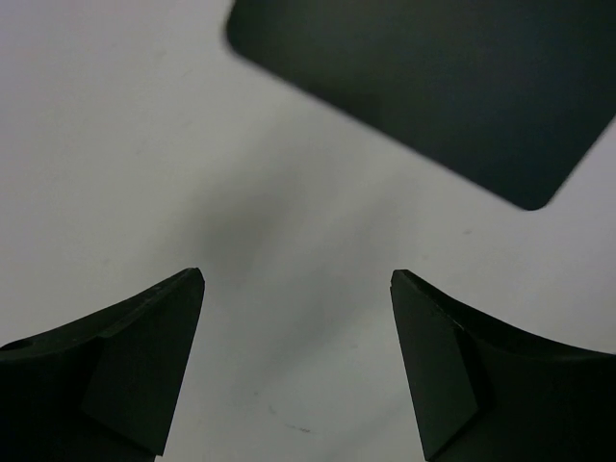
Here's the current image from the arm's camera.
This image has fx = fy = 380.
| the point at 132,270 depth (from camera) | 11 inches |
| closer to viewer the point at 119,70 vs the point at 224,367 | The point at 119,70 |
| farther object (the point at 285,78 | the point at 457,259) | The point at 457,259 |
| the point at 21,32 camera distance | 8 inches |
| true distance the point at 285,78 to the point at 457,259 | 6 inches |
